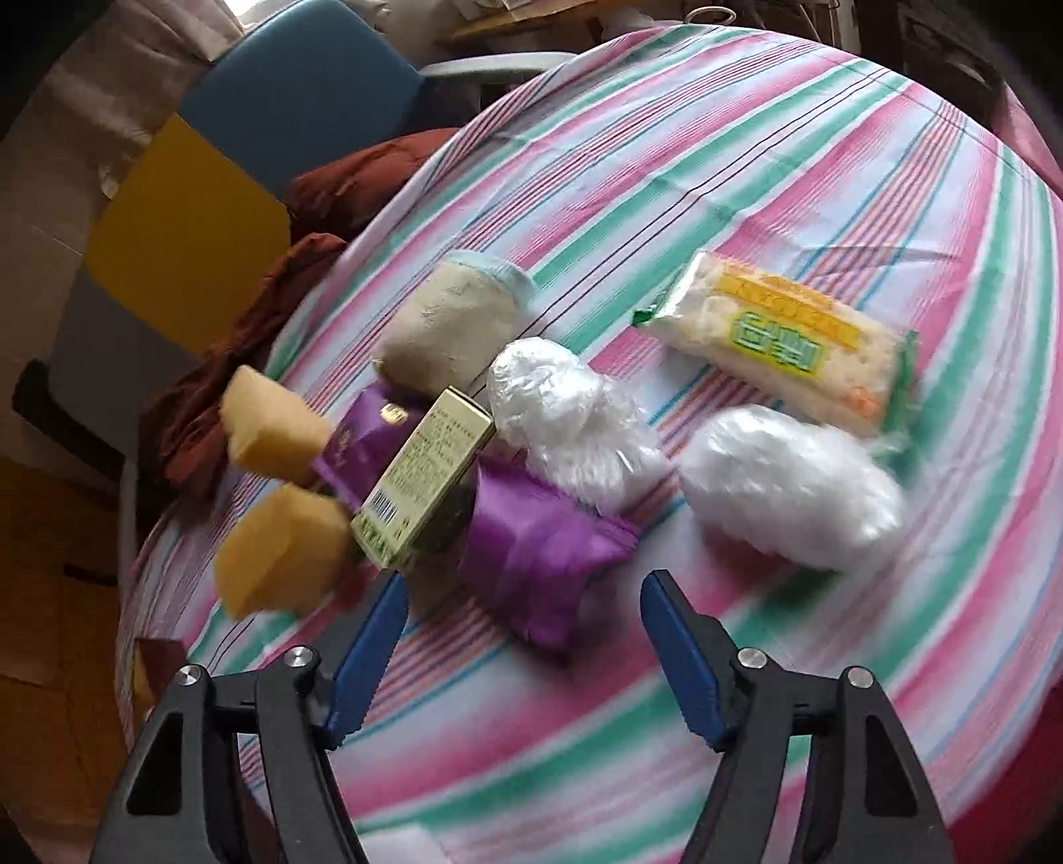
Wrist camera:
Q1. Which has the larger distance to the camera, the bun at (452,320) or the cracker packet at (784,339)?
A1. The bun is further.

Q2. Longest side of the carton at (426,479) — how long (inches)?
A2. I'd say 2.9 in.

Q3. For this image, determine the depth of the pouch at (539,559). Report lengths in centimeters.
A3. Estimated at 11.5 cm.

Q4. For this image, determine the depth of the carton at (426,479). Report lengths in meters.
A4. Approximately 0.150 m.

